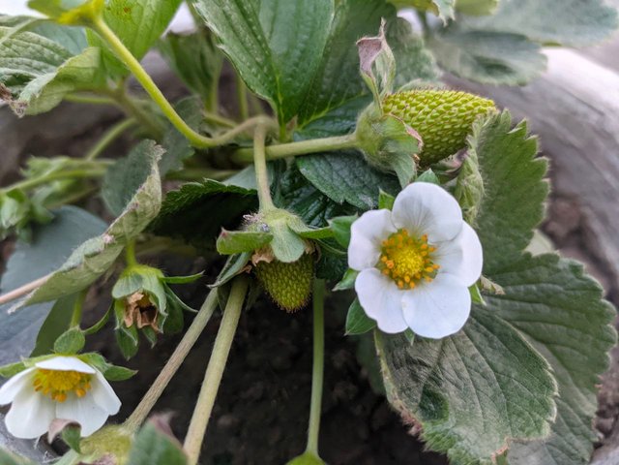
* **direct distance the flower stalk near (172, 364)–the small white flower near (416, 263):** 5cm.
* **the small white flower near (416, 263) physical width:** 3cm.
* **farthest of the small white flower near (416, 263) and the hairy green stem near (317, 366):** The hairy green stem.
